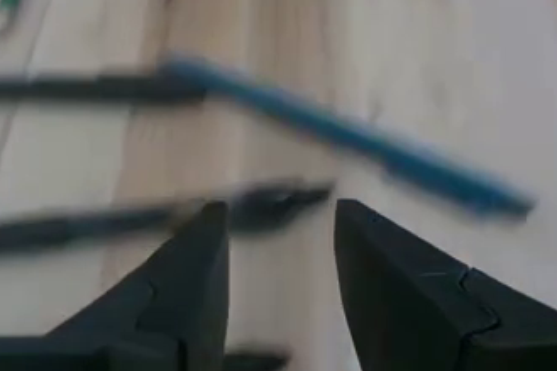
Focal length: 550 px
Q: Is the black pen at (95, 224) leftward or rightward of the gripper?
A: Left.
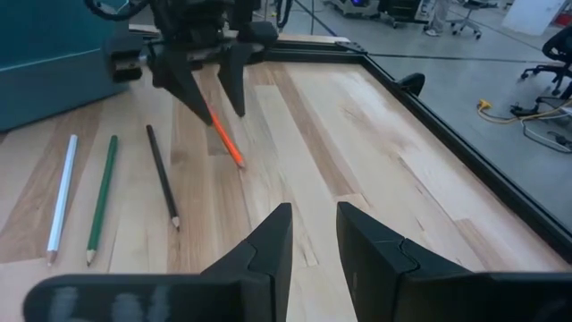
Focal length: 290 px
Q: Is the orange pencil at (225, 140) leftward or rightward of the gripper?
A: Left.
